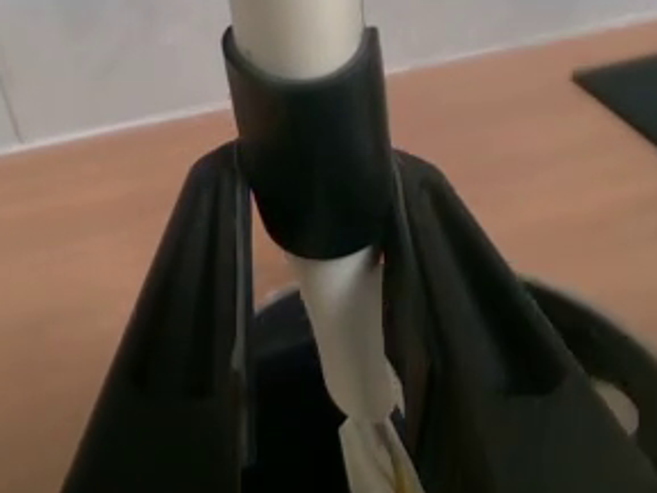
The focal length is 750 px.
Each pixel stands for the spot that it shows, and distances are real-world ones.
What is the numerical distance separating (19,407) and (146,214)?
0.190m

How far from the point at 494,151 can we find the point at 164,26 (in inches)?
11.85

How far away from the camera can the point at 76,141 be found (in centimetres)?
64.4

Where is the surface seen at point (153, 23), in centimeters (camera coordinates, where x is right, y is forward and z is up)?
(-15.2, 61.9, 19.4)

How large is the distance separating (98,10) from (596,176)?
0.410 m

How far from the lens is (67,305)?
498 mm

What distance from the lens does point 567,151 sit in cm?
54.2

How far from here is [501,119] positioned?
0.580m

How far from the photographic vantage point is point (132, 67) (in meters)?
0.638

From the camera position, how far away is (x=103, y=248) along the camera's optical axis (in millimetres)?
542

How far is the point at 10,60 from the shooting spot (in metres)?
0.589

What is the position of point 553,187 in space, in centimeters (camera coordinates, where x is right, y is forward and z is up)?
(15.0, 50.6, 4.0)

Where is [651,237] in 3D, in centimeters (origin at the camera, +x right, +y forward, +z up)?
(19.7, 46.7, 0.6)

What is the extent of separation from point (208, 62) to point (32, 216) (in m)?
0.214

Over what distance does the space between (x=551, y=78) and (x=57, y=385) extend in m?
0.458

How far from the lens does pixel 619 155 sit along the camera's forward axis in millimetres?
540

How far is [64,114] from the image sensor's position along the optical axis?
0.640m
